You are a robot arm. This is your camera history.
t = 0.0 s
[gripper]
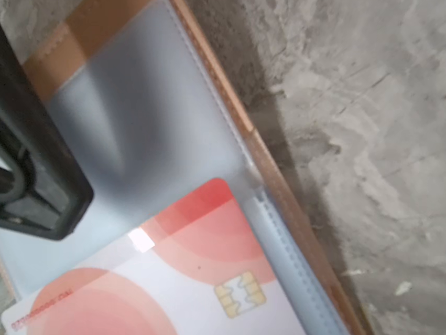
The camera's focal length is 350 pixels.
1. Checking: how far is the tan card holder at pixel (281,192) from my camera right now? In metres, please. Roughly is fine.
0.09 m
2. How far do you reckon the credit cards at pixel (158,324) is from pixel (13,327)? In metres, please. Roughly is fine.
0.05 m
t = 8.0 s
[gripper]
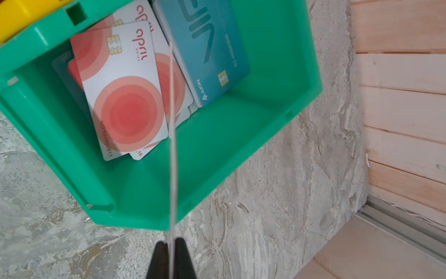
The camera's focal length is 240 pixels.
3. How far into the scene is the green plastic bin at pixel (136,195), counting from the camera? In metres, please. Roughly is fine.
0.16 m
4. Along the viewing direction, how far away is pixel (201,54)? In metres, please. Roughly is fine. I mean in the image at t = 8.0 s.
0.18 m
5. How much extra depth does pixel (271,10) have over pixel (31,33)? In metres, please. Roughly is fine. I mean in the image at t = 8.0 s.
0.09 m
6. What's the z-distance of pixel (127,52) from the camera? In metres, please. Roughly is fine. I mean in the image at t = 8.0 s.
0.15 m
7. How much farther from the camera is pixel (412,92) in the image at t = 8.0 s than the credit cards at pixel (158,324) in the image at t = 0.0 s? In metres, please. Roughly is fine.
0.28 m
